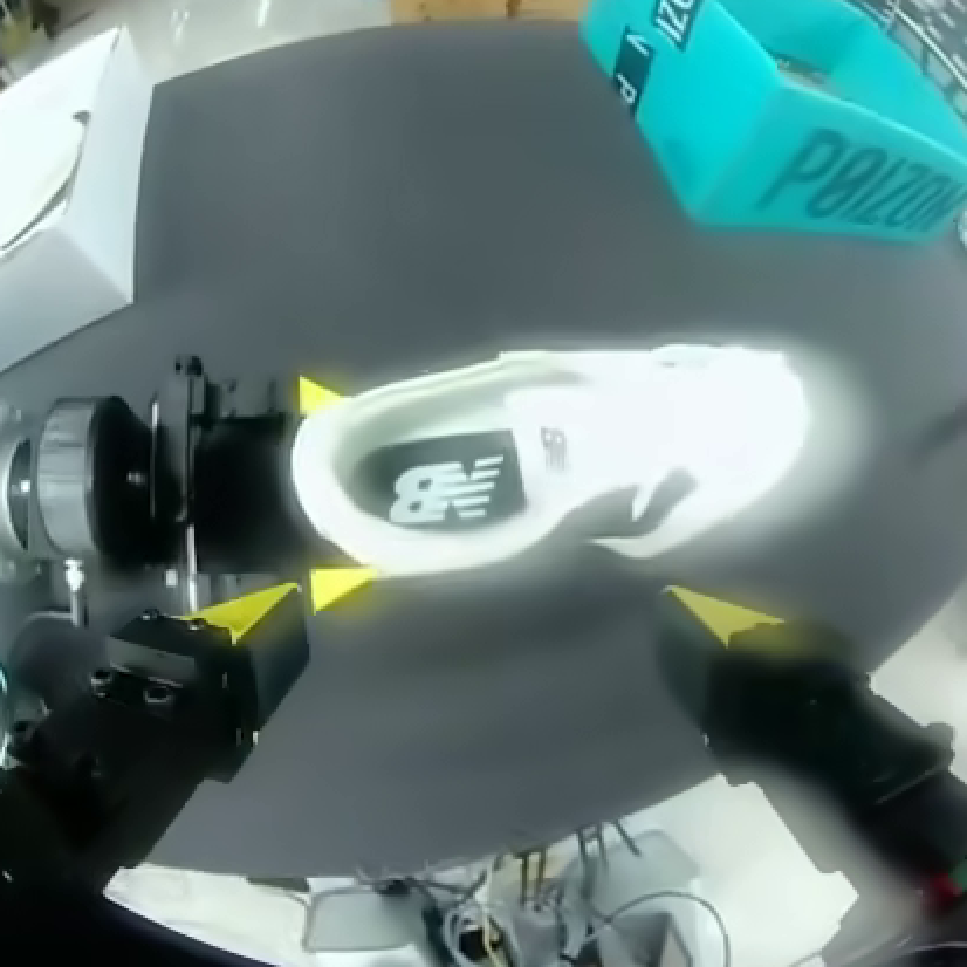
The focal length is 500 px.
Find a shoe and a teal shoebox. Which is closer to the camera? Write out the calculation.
Shoe: at (621, 450), depth ≈ 20.1 cm
Teal shoebox: at (787, 118), depth ≈ 23.2 cm
Compare the depths: 20.1 < 23.2
Answer: shoe
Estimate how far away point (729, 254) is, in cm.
35.0
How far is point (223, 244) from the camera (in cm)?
30.4
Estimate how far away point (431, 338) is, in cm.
30.1
